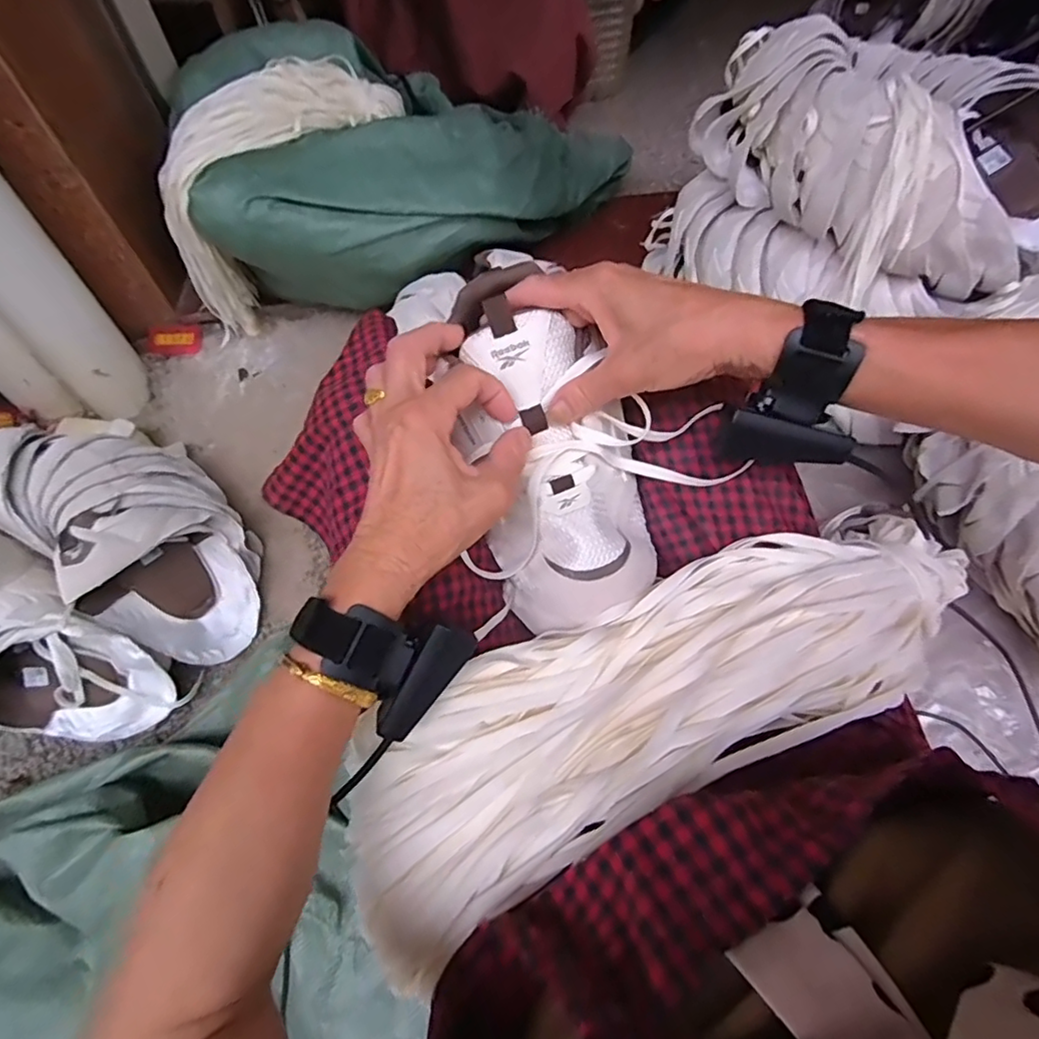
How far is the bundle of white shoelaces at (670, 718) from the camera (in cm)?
34.4
